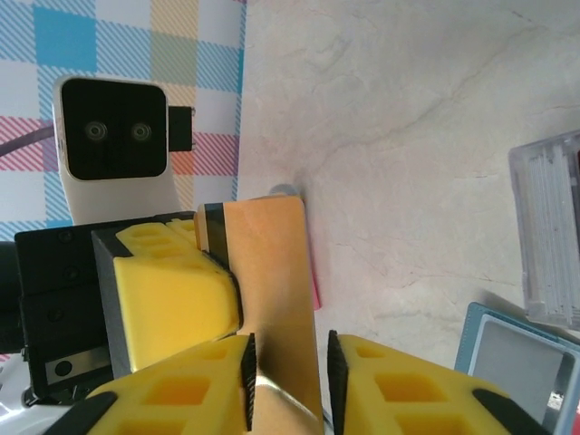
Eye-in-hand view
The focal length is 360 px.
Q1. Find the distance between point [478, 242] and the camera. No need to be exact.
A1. Roughly 28 cm.

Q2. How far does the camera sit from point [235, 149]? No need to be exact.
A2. 77 cm.

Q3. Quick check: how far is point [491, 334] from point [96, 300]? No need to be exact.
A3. Around 26 cm.

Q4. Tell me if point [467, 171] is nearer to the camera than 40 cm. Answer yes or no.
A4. yes

